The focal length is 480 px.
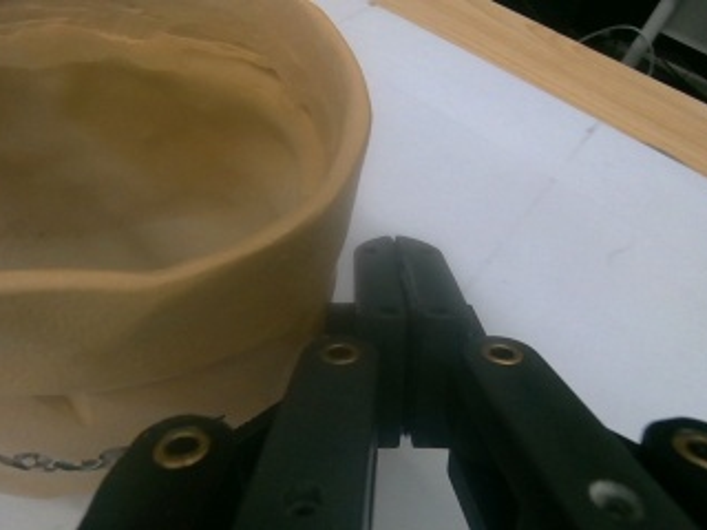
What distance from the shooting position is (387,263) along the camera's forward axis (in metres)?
0.099

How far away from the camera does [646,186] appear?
0.590 feet

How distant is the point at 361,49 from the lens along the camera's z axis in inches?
8.29

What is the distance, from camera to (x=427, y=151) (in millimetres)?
177

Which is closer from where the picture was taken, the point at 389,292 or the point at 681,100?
the point at 389,292

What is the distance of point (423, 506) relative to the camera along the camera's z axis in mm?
107

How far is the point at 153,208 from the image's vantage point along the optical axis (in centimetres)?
14.4

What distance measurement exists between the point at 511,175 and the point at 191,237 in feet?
0.371

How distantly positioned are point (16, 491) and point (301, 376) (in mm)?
60

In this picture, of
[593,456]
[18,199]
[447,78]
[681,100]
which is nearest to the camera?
[593,456]

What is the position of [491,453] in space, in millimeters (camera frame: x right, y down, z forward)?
(18, 25, 62)

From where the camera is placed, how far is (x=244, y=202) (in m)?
0.144

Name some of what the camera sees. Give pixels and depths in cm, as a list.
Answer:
- tan soft pouch [107,208]: 14.1 cm

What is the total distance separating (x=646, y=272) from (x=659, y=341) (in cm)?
2.6

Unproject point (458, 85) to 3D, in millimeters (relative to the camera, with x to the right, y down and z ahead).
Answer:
(45, -77, 204)

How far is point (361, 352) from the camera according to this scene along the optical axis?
71 millimetres

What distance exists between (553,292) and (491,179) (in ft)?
0.158

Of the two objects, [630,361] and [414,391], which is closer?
[414,391]
